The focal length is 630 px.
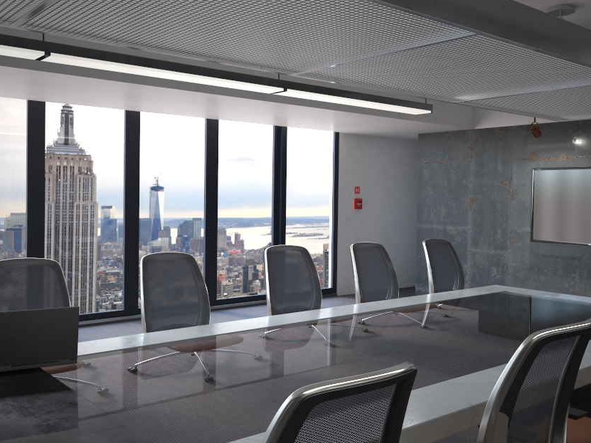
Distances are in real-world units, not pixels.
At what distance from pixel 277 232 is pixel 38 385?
6645mm

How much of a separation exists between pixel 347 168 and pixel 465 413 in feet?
25.2

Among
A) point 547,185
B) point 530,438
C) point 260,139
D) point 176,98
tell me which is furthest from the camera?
point 260,139

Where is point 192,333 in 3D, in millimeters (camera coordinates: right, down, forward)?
(-597, 646, 3660)

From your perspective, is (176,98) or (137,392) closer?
(137,392)

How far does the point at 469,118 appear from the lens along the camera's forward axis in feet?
29.1

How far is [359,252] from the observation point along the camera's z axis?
17.3 feet

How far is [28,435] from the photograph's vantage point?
6.87ft

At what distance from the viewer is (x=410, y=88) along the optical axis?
439 centimetres

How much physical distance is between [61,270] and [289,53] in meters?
1.83

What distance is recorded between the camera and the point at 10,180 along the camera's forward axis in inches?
268

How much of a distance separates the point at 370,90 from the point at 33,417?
238 inches

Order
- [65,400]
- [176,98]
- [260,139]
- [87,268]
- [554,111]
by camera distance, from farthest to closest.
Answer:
[260,139]
[87,268]
[176,98]
[554,111]
[65,400]

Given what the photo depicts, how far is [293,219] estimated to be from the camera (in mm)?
9336

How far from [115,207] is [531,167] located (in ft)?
17.5

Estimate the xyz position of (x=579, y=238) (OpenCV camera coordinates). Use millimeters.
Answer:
(3445, 206, 7682)

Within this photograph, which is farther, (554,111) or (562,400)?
(554,111)

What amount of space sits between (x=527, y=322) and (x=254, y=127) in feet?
18.2

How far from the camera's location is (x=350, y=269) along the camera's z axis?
1009 cm

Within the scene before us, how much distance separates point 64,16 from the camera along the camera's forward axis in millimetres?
2702

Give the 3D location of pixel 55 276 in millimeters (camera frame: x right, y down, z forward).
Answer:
(-1406, 320, 3681)

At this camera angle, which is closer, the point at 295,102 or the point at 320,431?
the point at 320,431

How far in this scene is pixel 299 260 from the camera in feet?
16.2
